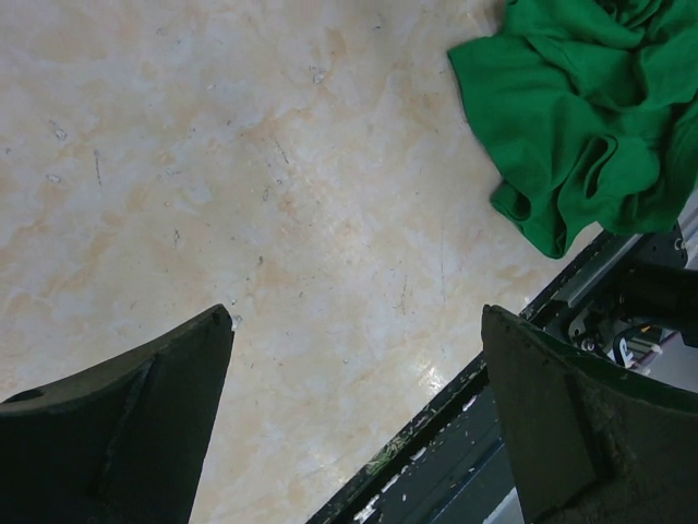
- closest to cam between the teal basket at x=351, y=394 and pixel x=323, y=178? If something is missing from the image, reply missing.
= missing
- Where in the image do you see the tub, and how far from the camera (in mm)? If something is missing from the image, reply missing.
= missing
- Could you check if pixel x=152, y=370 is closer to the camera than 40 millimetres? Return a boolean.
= False
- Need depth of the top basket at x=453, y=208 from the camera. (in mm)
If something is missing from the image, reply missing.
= missing
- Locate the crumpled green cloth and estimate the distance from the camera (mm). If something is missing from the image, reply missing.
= x=578, y=109, 358 millimetres
